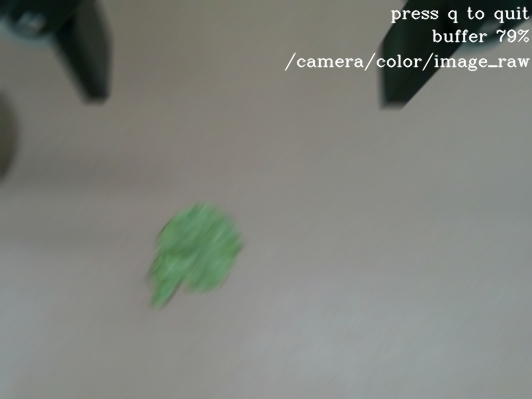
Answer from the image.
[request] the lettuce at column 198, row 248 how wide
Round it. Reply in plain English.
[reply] I'd estimate 0.12 metres.
